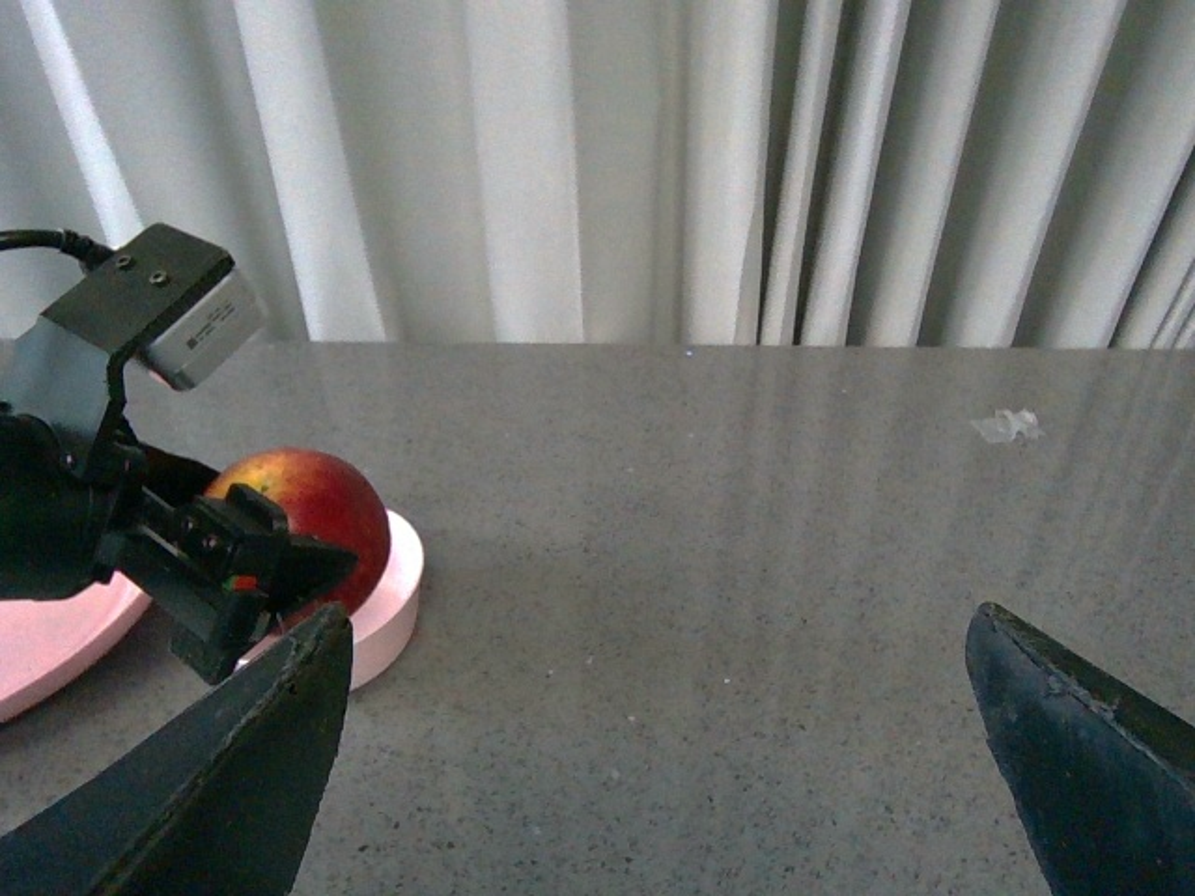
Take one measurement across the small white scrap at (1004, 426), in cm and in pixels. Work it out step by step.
Real size: about 5.5 cm
Opposite edges: (971, 426), (1039, 426)
Size in pixels = 1039 - 971 = 68 px
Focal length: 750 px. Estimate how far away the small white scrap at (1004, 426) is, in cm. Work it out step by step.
Depth = focal length * real size / size in pixels = 750 * 5.5 / 68 = 60.7 cm
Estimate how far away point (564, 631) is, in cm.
40.8
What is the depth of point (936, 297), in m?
0.691
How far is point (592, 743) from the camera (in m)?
0.349
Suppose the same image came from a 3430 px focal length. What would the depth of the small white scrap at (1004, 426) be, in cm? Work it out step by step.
Depth = focal length * real size / size in pixels = 3430 * 5.5 / 68 = 277.4 cm
